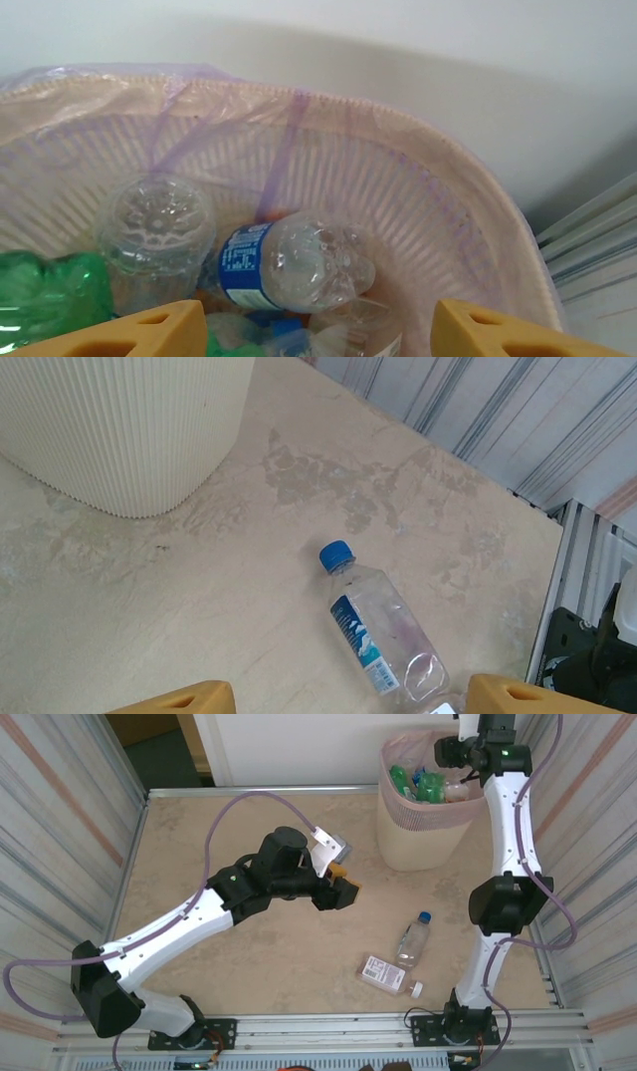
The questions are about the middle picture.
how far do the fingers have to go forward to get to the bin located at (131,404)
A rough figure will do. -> It's 23 centimeters.
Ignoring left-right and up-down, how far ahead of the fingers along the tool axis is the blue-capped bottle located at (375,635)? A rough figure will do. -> 22 centimeters in the pointing direction.
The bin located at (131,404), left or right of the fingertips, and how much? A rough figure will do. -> 15 centimeters to the left to line up with the bin located at (131,404).
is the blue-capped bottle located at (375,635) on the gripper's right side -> yes
